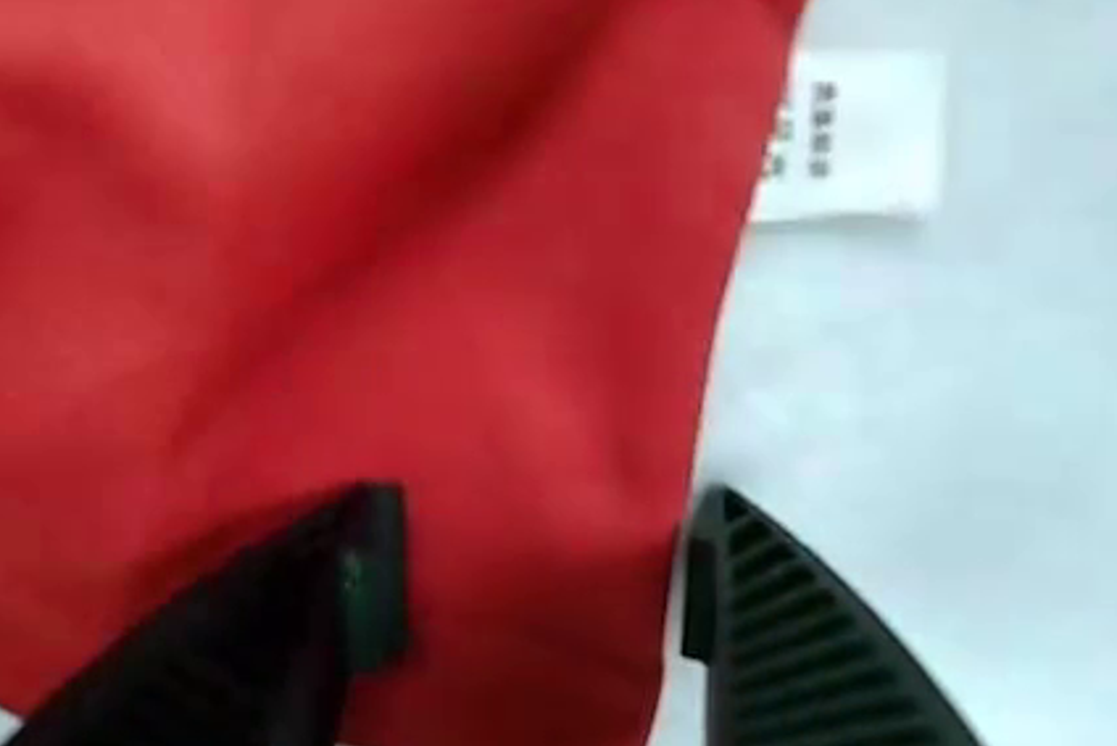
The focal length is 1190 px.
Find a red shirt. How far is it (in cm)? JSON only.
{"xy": [198, 191], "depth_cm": 11.5}
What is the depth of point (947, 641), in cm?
12.9
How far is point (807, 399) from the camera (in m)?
0.120
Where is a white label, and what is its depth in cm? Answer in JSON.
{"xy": [844, 135], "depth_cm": 11.2}
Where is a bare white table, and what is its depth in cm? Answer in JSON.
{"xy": [1094, 378], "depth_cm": 11.7}
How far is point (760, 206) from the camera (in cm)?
11.6
